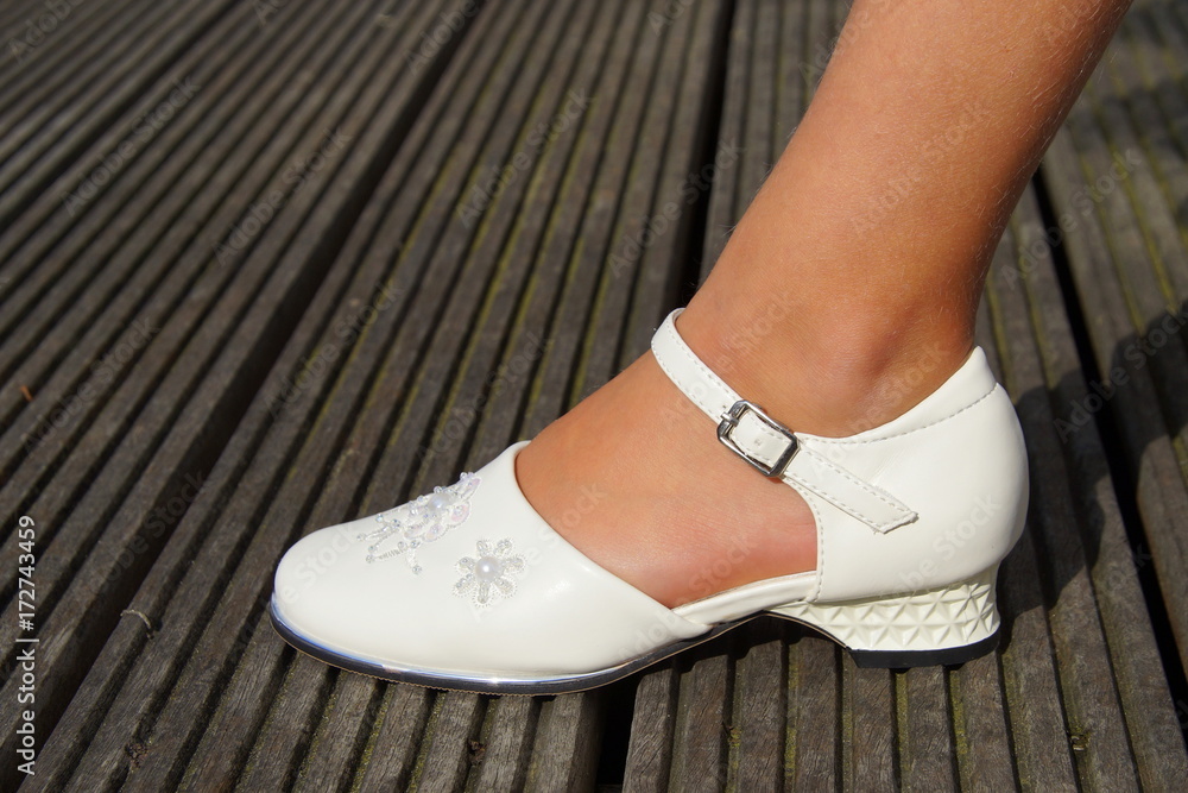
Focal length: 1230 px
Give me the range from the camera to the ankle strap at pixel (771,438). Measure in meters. 0.324 m
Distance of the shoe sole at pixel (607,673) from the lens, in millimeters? 349 mm
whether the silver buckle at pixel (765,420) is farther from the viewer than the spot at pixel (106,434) no
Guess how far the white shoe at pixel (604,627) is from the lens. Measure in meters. 0.340 m
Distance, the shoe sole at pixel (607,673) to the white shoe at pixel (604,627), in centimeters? 1.7 cm
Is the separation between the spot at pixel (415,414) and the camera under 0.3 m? no
